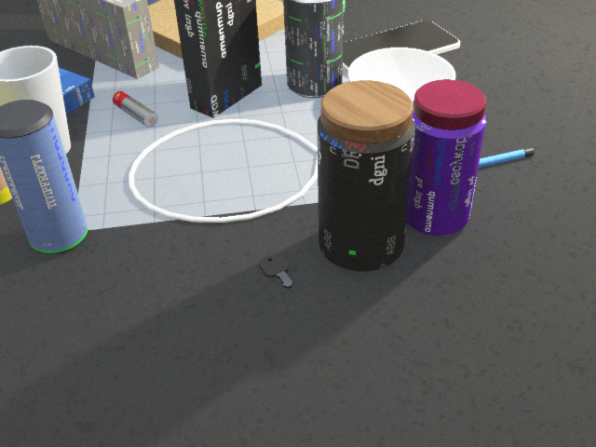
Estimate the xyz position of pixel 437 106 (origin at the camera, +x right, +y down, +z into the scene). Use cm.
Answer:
(11.1, -9.3, 56.7)

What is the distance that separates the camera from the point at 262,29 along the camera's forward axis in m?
0.931

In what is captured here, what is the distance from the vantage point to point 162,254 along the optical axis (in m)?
0.637

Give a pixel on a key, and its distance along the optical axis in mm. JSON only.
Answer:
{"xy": [276, 268], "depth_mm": 614}

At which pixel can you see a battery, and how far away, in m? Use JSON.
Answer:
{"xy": [135, 109], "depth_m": 0.791}

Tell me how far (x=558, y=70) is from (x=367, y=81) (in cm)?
40.2

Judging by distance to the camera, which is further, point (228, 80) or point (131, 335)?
point (228, 80)

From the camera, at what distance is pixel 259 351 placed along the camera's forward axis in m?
0.552

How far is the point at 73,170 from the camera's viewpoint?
2.414 ft

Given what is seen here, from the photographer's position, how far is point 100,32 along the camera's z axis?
0.868 m

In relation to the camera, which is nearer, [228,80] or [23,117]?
[23,117]

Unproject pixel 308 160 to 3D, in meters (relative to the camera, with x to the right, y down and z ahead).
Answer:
(0.011, -0.065, 0.736)

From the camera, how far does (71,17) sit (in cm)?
89.2

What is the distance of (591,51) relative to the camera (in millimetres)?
891

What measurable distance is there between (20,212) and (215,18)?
286 mm

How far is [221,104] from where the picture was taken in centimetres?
80.2

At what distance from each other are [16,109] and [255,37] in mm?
316

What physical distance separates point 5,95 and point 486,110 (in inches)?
19.98
